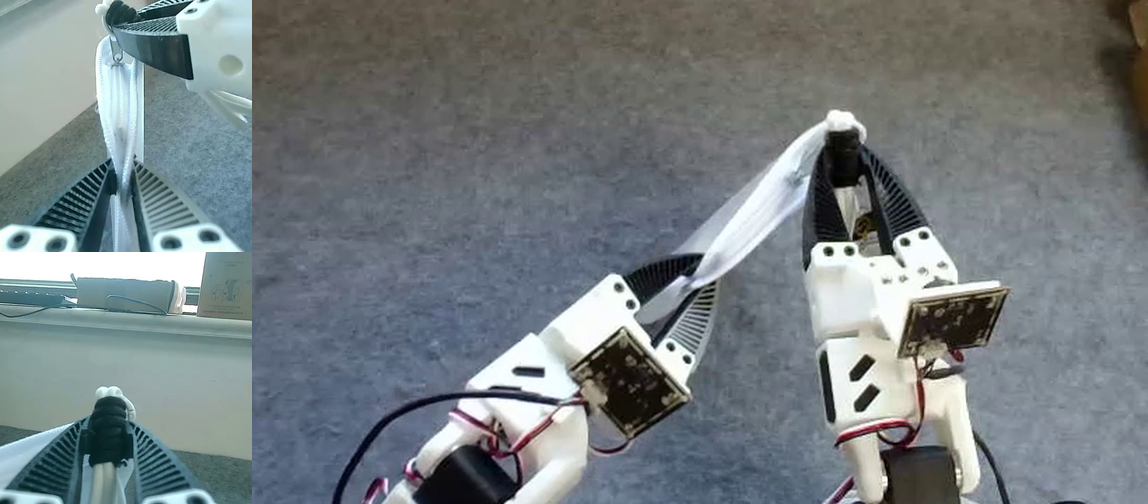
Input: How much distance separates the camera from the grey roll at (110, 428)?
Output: Around 11.3 cm.
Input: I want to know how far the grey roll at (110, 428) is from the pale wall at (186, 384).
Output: Around 37.1 cm.
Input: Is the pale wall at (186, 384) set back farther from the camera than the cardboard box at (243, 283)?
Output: Yes.
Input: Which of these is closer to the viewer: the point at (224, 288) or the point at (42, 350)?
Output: The point at (224, 288).
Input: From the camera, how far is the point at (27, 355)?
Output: Around 47.5 cm.
